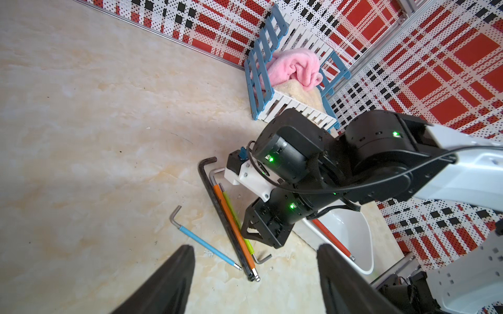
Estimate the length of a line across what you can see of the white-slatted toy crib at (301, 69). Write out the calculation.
Actual size ≈ 36.1 cm
Endpoints: (248, 58), (341, 78)
Size in the image = √((341 - 248)² + (78 - 58)²) = 95 px
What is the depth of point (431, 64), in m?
0.65
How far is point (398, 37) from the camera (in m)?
0.73
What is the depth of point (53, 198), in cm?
22.7
